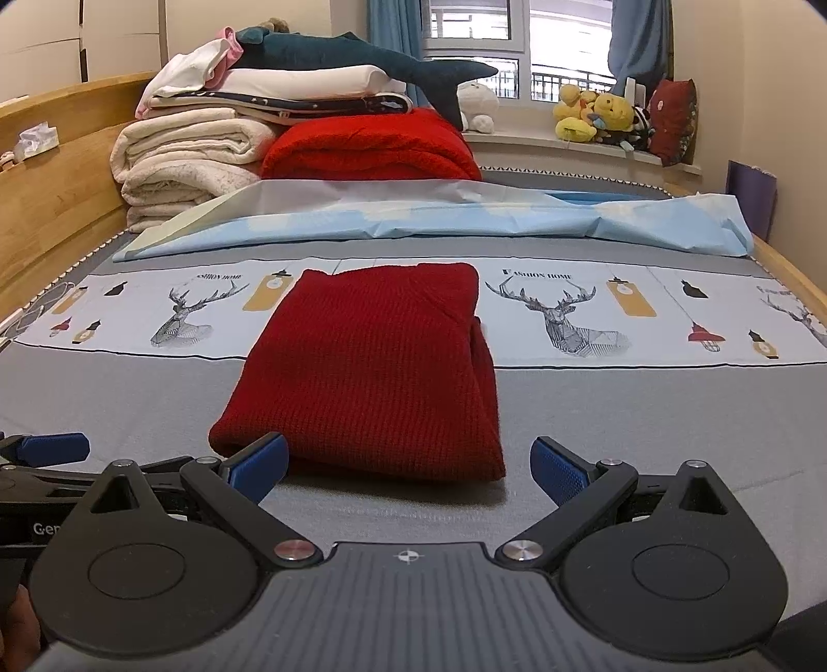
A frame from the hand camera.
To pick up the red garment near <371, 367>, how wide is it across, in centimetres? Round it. 25 centimetres
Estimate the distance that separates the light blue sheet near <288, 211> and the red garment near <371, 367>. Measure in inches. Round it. 30 inches
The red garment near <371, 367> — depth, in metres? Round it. 0.34 metres
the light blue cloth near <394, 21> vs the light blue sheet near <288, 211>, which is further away The light blue cloth
